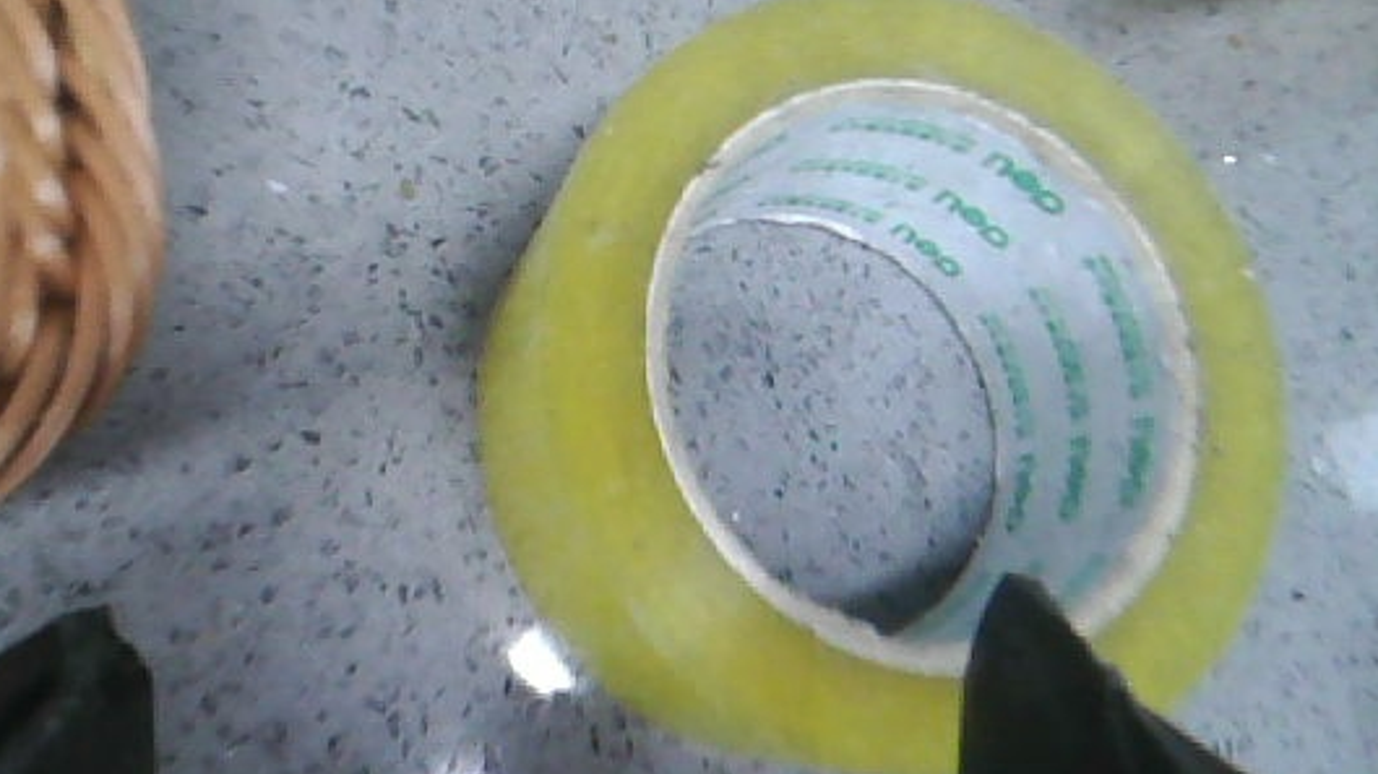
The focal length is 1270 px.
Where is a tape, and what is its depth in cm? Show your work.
Position in the image: (899, 121)
Edges: (823, 765), (954, 0)
Size in the image = sqrt((954 - 823)**2 + (765 - 0)**2) = 776 px
Actual size ~ 10.9 cm
Depth = focal length * actual size / size in the image = 1270 * 10.9 / 776 = 17.8 cm
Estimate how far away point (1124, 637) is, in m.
0.17
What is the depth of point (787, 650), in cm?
15.7
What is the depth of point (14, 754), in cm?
8.2
